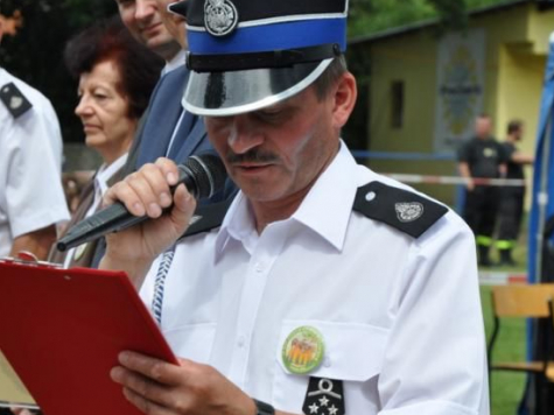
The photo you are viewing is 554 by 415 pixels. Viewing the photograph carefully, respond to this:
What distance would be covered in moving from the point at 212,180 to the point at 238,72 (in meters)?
0.23

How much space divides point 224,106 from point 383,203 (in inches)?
12.5

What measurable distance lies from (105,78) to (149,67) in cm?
15

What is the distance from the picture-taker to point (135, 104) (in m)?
4.28

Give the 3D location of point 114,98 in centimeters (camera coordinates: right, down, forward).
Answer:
(-51, -34, 428)

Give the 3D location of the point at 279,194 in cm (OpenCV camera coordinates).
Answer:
(0, -2, 225)

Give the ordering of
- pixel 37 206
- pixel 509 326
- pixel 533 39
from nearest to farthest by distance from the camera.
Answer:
pixel 37 206 < pixel 509 326 < pixel 533 39

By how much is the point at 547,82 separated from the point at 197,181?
6945 millimetres

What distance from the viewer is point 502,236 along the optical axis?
19.9 m

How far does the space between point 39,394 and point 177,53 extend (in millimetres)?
1555

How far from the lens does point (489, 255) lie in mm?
20083

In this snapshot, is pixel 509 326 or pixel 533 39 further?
pixel 533 39

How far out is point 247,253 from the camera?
240 cm

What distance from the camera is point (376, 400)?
2.20 metres

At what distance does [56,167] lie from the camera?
4.61 metres

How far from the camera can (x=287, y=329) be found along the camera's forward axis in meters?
2.25

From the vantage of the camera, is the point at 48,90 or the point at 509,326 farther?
the point at 48,90

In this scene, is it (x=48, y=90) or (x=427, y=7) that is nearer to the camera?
(x=48, y=90)

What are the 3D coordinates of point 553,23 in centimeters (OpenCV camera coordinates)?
(551, -367, 2782)

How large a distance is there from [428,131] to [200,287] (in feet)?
101

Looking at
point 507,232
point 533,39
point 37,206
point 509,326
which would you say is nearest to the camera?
point 37,206

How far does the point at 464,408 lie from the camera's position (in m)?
2.09

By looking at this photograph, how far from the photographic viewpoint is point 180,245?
2521 mm
